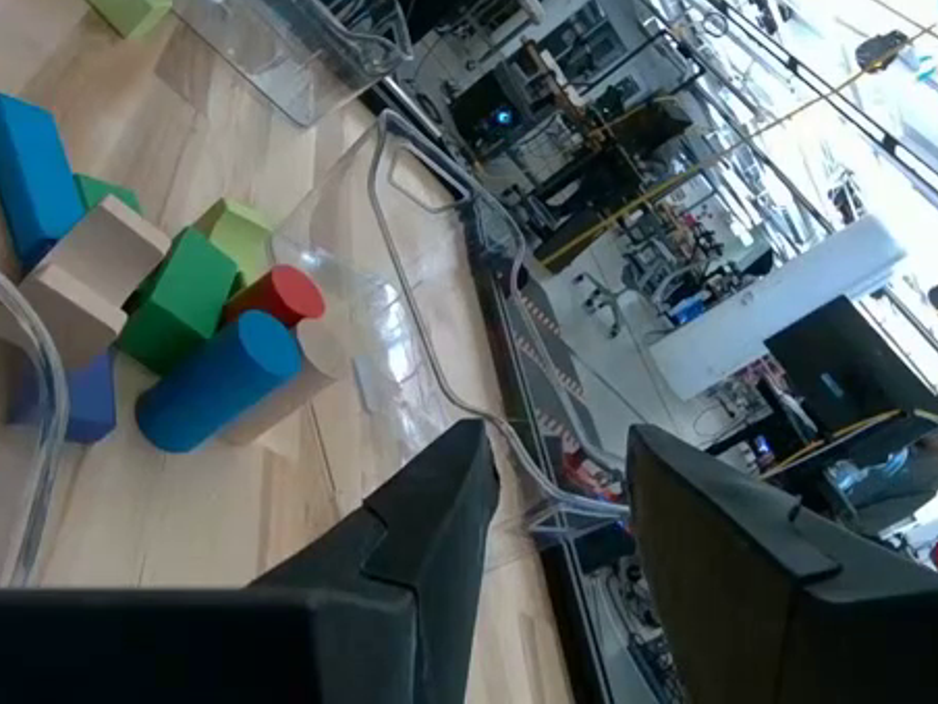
(1) Suppose you tipped the photo onto its side so its top edge faced right. Which of the light green block at <135, 9> or the pale unpainted wooden block at <111, 250> would sit nearer the left edge?
Solution: The pale unpainted wooden block.
(2) Poking the light green block at <135, 9> so it drifts away from the red cylinder at <283, 291>: left or right side, as the camera sees it?
Solution: Right.
(3) Sweeping a vertical line from the image's left edge toward its right, would it reach the pale unpainted wooden block at <111, 250> before the red cylinder at <283, 291>?
Solution: Yes.
(4) Which direction in the picture, right or left, would the pale unpainted wooden block at <111, 250> travel if it were pushed directly toward the gripper?
Solution: Right.
